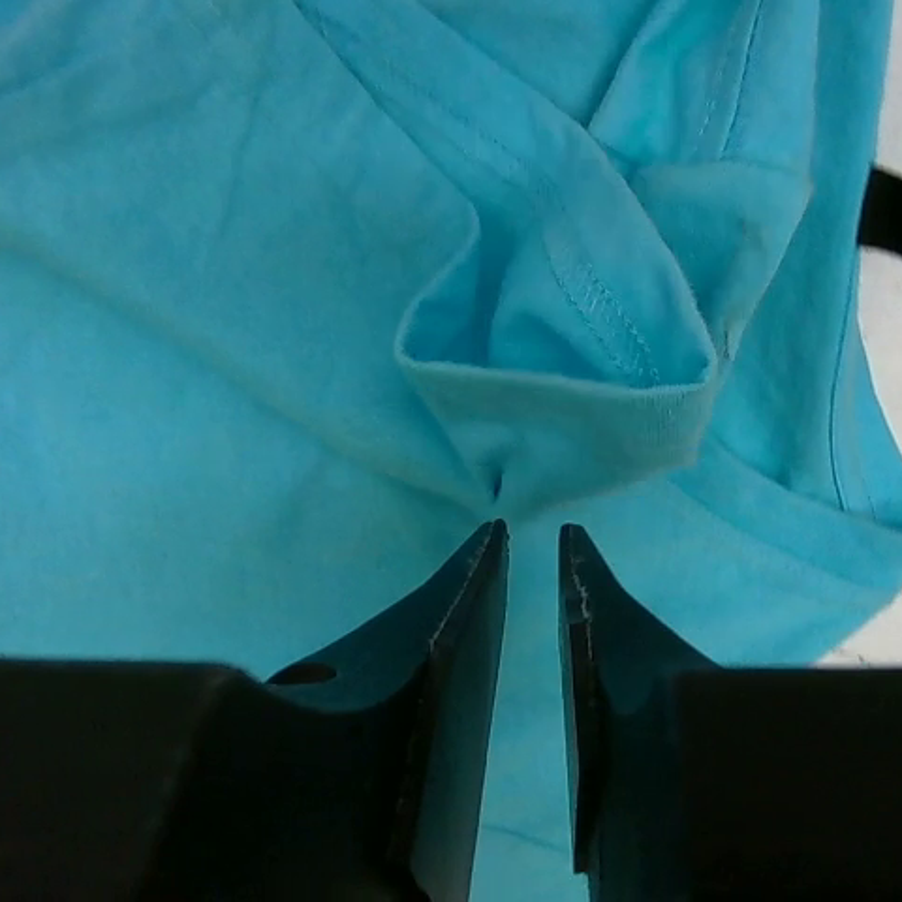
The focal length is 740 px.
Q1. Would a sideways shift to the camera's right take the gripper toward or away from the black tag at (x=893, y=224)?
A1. toward

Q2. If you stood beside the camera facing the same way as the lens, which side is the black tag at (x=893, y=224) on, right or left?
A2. right

